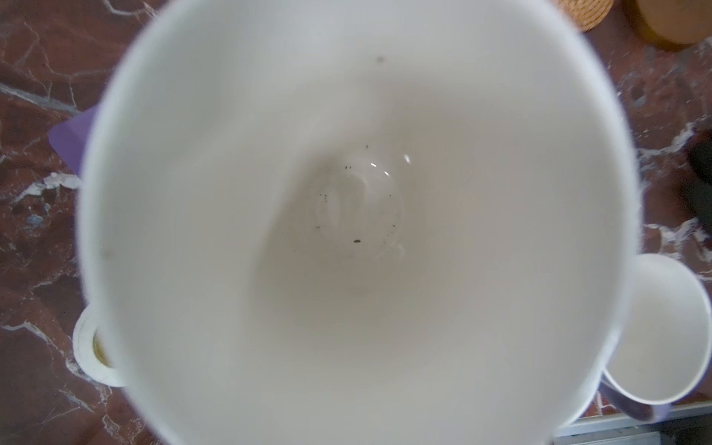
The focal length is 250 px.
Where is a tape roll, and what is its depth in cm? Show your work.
Pixel: (90, 356)
Opposite edges: (77, 320), (105, 384)
Span in pixels = sqrt((105 - 77)^2 + (384 - 320)^2) = 70 px
Actual span ≈ 5.2 cm
Distance = focal length * actual span / span in pixels = 250 * 5.2 / 70 = 18.6 cm
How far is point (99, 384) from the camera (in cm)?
20.8
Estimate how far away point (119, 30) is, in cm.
22.0
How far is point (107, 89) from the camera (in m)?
0.217
